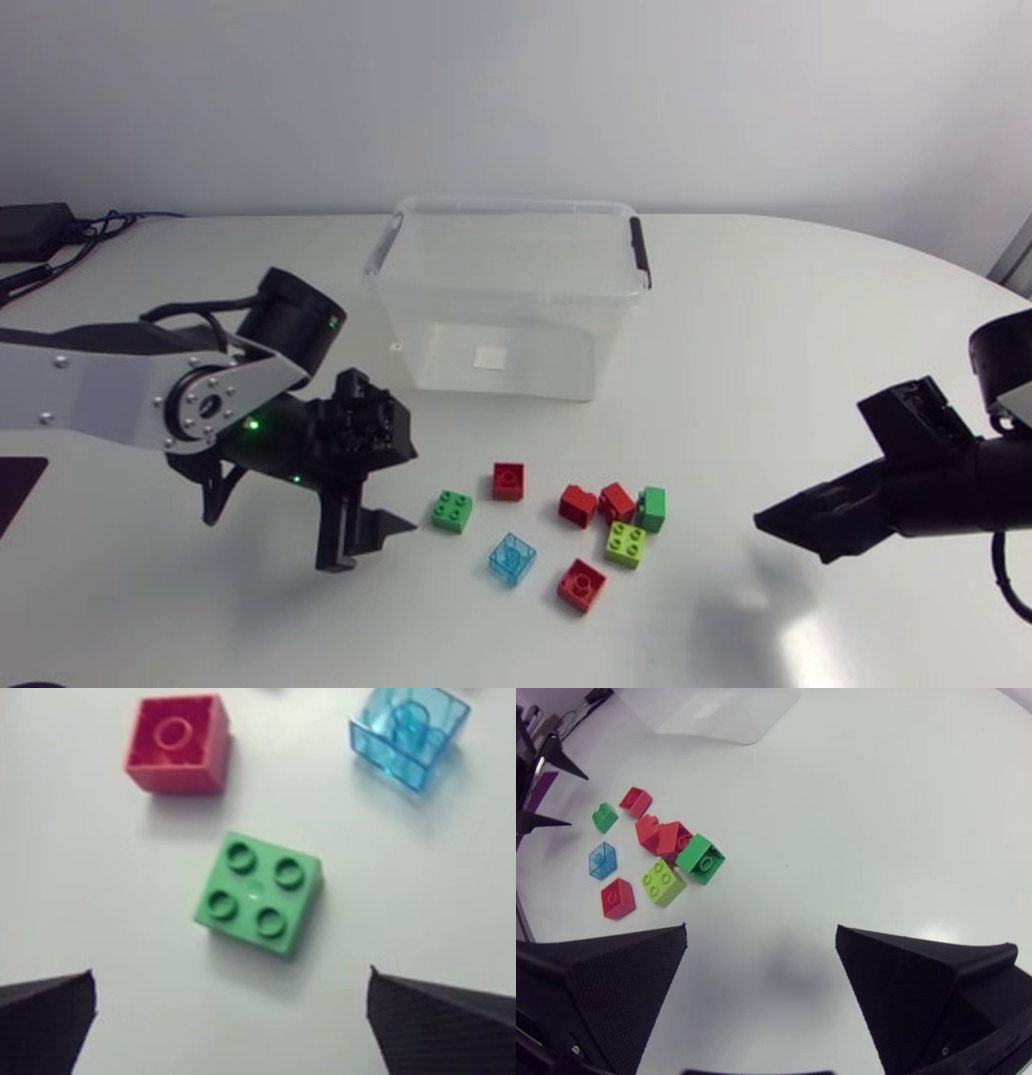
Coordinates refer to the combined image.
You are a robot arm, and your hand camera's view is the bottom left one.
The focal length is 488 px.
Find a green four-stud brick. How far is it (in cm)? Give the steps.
Position in the image: (261, 893)
Edges: (210, 873), (308, 911)
Size in the image = √((308 - 210)² + (911 - 873)²) = 105 px
Real size ≈ 3.3 cm
Depth = focal length · real size / size in the image = 488 · 3.3 / 105 = 15.3 cm
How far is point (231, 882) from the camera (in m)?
0.155
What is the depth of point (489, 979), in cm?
14.1
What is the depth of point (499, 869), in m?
0.150
